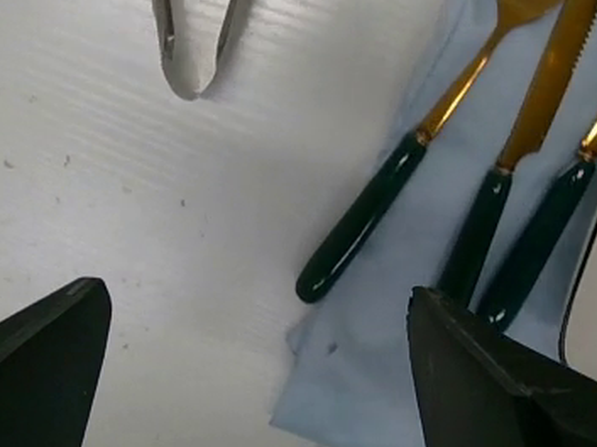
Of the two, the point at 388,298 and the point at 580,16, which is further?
the point at 388,298

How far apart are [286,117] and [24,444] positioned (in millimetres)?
186

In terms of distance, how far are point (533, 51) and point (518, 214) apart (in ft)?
0.208

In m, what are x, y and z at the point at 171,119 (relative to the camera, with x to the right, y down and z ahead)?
(-0.052, -0.042, 0.270)

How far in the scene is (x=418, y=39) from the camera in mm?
256

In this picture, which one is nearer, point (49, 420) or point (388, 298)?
point (49, 420)

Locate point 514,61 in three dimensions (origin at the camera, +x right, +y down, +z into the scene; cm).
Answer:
(8.1, -6.1, 25.1)

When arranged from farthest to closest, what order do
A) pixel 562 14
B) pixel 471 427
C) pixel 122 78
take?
pixel 122 78, pixel 562 14, pixel 471 427

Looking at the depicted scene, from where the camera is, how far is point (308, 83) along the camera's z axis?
264 mm

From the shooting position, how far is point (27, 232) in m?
0.285

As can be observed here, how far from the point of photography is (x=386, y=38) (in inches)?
10.17

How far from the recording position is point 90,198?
0.919 feet

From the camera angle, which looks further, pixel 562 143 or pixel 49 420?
pixel 562 143

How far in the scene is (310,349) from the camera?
0.947 feet

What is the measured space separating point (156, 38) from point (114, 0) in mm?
22

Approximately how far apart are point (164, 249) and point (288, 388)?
0.082 m

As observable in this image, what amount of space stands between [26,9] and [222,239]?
0.399 ft

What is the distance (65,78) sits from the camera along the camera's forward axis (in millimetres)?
267

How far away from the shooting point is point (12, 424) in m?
0.099

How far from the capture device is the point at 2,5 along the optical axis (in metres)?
0.261

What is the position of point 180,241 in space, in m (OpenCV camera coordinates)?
(-0.051, 0.008, 0.283)

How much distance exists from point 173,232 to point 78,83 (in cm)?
7.2

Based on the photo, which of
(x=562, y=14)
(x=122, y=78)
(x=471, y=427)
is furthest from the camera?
(x=122, y=78)
